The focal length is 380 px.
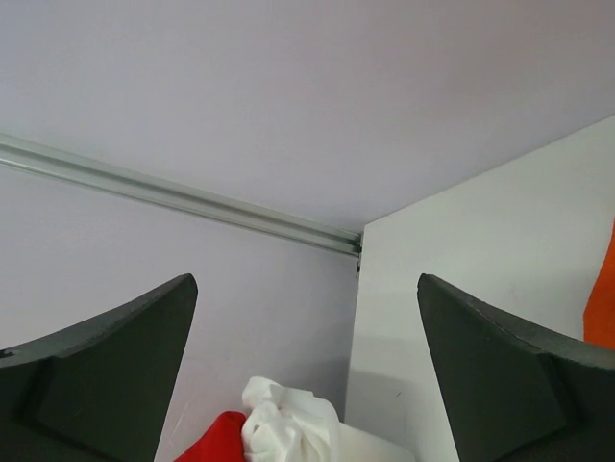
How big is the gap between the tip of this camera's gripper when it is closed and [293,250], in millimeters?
425

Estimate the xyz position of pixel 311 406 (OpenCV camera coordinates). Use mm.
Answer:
(2, 149, 329)

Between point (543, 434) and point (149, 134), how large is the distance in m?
0.417

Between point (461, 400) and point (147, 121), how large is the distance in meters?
0.374

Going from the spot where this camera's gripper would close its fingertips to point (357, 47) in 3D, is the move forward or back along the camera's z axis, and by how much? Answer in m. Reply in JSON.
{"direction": "forward", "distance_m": 0.098}

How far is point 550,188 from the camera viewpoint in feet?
0.929

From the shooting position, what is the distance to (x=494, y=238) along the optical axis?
321 millimetres

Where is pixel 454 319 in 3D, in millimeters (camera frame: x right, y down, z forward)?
(43, 24, 112)

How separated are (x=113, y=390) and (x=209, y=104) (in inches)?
11.48

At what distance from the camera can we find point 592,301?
234mm

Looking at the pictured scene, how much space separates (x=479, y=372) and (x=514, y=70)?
22.6 cm

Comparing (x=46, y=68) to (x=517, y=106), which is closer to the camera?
(x=517, y=106)

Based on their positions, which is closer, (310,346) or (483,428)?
(483,428)

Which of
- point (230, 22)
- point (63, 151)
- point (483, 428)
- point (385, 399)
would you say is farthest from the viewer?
point (63, 151)

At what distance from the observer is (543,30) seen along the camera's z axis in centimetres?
21.3

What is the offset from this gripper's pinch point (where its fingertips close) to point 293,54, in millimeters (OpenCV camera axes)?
(-9, -144, 112)

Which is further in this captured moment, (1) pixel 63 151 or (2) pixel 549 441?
(1) pixel 63 151

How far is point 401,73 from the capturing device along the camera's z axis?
26.3 centimetres

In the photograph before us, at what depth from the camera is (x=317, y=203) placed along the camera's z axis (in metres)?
0.505

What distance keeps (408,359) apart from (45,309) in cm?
41.7

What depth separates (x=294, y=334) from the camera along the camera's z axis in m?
0.546

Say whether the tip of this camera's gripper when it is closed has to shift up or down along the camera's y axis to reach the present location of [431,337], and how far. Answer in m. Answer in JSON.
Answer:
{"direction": "down", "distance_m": 0.018}

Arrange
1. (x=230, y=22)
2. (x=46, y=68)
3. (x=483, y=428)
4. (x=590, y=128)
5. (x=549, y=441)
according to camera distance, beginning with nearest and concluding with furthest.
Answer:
(x=549, y=441) < (x=483, y=428) < (x=230, y=22) < (x=590, y=128) < (x=46, y=68)

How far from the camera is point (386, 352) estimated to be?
42.2 centimetres

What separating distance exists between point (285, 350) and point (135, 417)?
453 mm

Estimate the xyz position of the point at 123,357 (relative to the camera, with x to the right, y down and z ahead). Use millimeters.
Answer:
(-45, 29, 92)

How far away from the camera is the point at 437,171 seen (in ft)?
1.239
